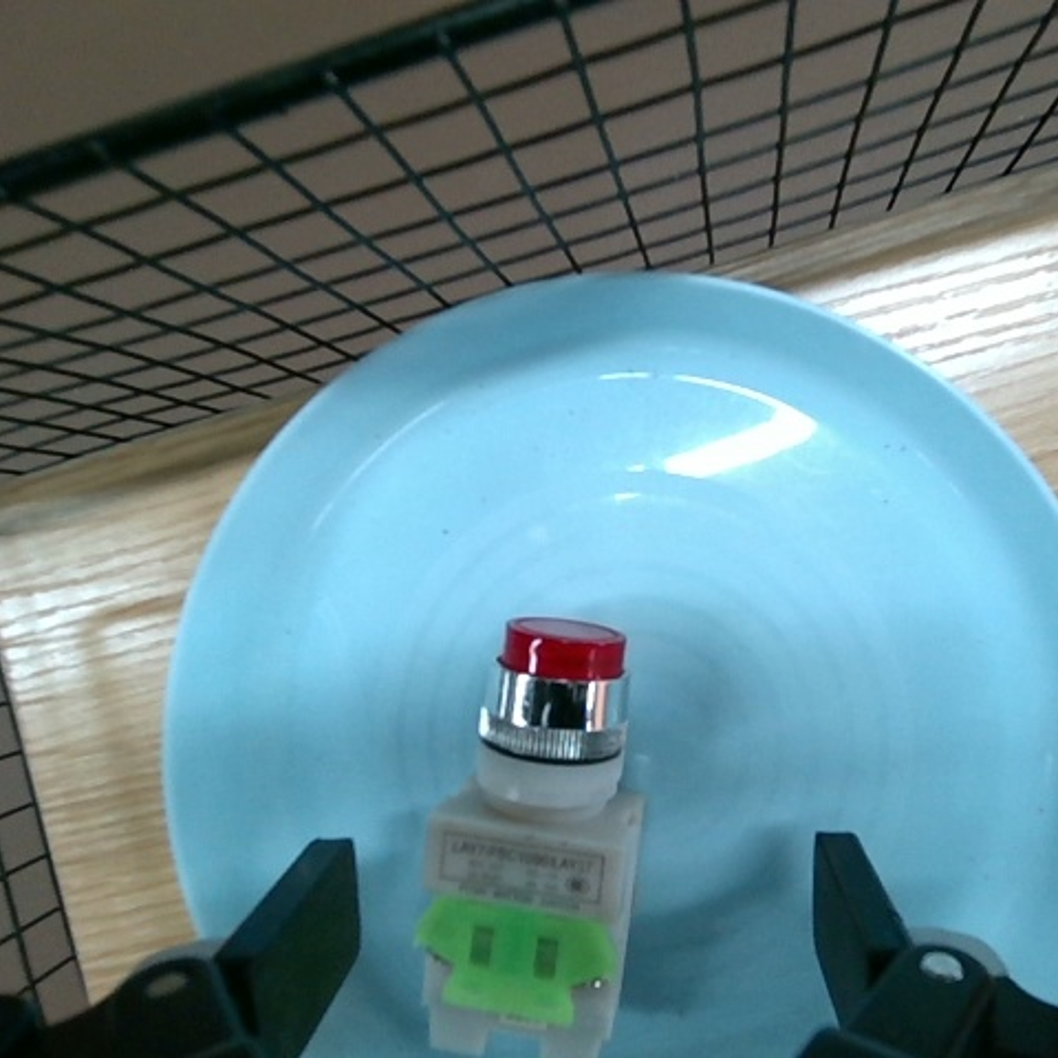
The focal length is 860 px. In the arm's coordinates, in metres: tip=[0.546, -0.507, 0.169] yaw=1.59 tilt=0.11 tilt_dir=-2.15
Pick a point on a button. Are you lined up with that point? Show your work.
Button: at (547, 849)
Spot straight below the gripper: (588, 861)
Error right in the picture ≈ -0.005 m
Error up in the picture ≈ 0.008 m
Picture right, in the arm's axes = (cos(yaw), sin(yaw)) = (cos(1.59), sin(1.59)) = (-0.019, 1.000)
Picture up, in the arm's axes = (-sin(yaw), cos(yaw)) = (-1.000, -0.019)
Move = error right × picture right + error up × picture up = -0.005 × (-0.019, 1.000) + 0.008 × (-1.000, -0.019) = (-0.008, -0.005) m
New position = tip + move = (0.546, -0.507) + (-0.008, -0.005) = (0.538, -0.512) m
Distance to move = √((-0.008)² + (-0.005)²) = 0.009 m
Lined up (within 0.02 m)? 0.009 < 0.02, so yes
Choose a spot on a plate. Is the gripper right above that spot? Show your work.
Plate: at (856, 574)
Spot straight below the gripper: (588, 861)
Error right in the picture ≈ 0.053 m
Error up in the picture ≈ 0.054 m
Picture right, in the arm's axes = (cos(yaw), sin(yaw)) = (cos(1.59), sin(1.59)) = (-0.019, 1.000)
Picture up, in the arm's axes = (-sin(yaw), cos(yaw)) = (-1.000, -0.019)
Move = error right × picture right + error up × picture up = 0.053 × (-0.019, 1.000) + 0.054 × (-1.000, -0.019) = (-0.055, 0.052) m
New position = tip + move = (0.546, -0.507) + (-0.055, 0.052) = (0.491, -0.455) m
Distance to move = √((-0.055)² + 0.052²) = 0.076 m
Lined up (within 0.02 m)? 0.076 ≥ 0.02, so no
